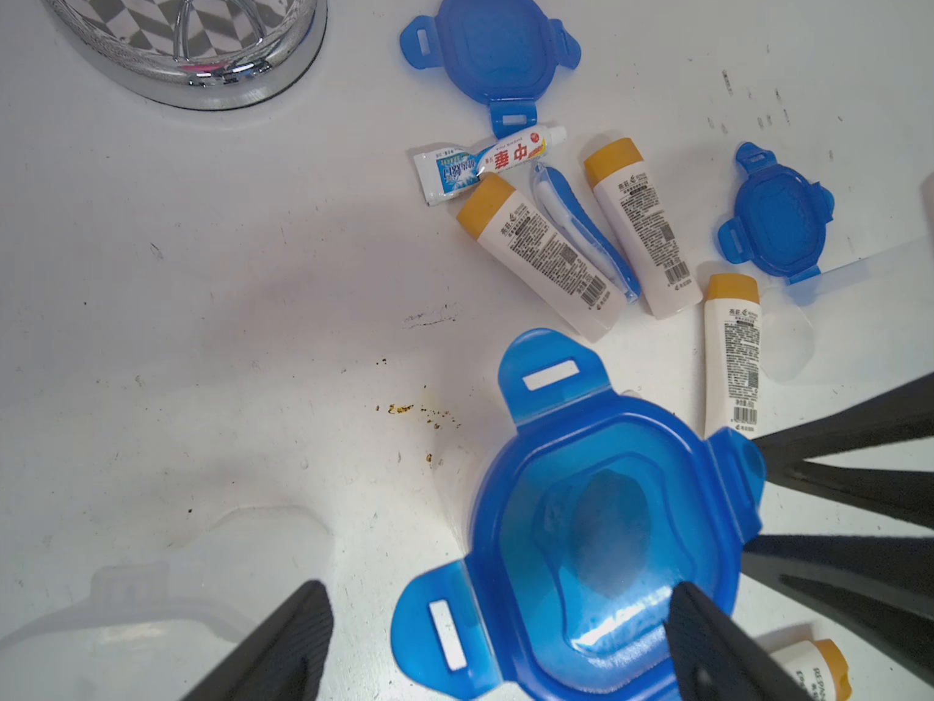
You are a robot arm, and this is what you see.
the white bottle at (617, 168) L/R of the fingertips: right
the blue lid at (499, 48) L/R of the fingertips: right
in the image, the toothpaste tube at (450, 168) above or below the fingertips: above
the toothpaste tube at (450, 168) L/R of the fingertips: left
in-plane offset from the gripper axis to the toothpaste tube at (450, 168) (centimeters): left by 1.9 / up by 7.3
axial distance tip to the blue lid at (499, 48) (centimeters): 28.2
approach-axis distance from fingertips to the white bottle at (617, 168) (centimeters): 24.7
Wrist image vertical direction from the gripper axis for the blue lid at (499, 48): up
